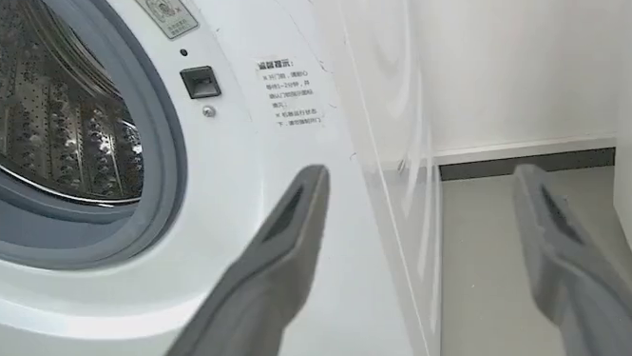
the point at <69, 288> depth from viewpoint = 534 mm
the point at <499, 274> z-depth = 717 mm
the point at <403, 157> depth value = 514 mm
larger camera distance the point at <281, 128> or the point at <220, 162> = The point at <220, 162>
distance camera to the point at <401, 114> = 534 mm
